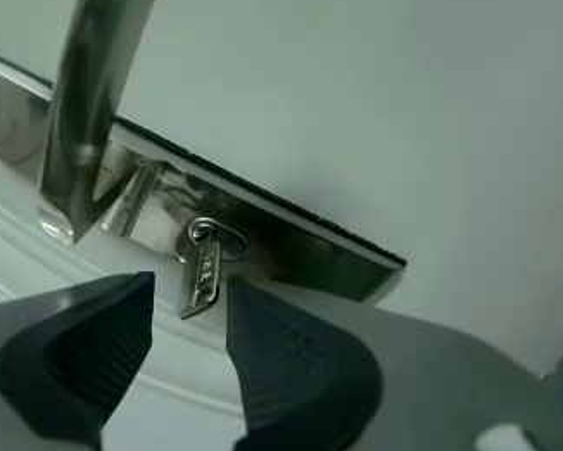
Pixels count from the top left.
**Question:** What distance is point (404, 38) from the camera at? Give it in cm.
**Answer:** It's about 11.2 centimeters away.

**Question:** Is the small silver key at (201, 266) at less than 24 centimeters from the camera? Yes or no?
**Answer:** Yes

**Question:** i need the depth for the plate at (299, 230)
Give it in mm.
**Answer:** 160 millimeters or so.

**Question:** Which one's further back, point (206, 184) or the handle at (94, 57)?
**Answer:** My answer is point (206, 184).

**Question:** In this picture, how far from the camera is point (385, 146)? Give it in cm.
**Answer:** 14.3 centimeters from the camera.

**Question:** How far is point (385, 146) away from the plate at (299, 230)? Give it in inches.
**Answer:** The distance is about 2.6 inches.

